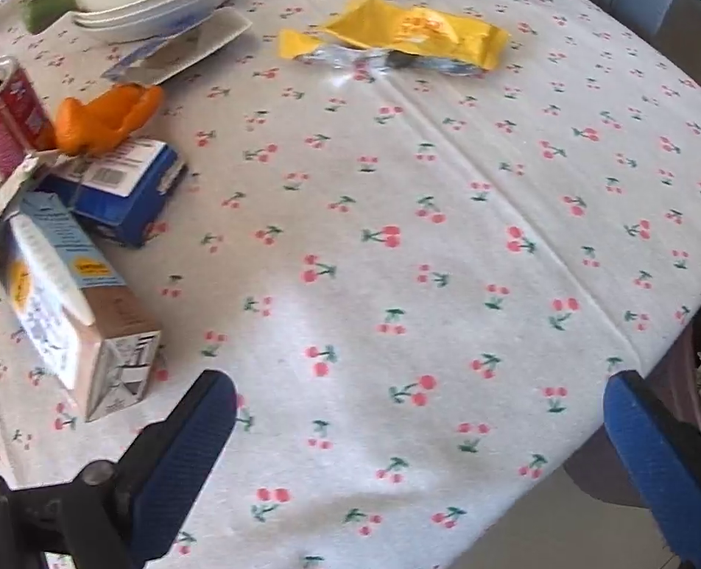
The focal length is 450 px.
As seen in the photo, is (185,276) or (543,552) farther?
(543,552)

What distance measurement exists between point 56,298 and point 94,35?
257mm

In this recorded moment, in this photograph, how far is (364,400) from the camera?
0.596 feet

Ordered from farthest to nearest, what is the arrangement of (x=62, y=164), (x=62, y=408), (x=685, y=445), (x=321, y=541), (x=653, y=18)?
(x=653, y=18), (x=62, y=164), (x=62, y=408), (x=321, y=541), (x=685, y=445)

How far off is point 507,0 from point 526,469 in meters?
0.376

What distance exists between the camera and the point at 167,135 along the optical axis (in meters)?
0.256

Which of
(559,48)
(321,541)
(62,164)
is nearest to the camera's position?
(321,541)

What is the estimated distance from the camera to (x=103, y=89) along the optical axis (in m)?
0.293

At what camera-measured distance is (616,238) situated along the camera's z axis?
21.1cm

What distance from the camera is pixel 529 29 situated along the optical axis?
307 mm

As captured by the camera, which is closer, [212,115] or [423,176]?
[423,176]

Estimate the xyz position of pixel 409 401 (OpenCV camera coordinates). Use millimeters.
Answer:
(23, 48, 180)

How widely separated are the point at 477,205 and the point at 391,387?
0.104m

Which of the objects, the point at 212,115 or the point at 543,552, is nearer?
the point at 212,115

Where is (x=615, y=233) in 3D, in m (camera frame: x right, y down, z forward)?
(0.142, -0.026, 0.212)

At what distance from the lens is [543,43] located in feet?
0.974

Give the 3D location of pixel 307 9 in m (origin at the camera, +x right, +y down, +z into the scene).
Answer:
(-0.042, -0.222, 0.320)

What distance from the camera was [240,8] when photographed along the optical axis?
321mm

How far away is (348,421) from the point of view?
17.9 centimetres

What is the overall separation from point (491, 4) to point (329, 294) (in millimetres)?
302

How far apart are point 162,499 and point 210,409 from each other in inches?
1.11

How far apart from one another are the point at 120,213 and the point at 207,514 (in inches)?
5.85

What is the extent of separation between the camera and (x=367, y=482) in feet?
0.549
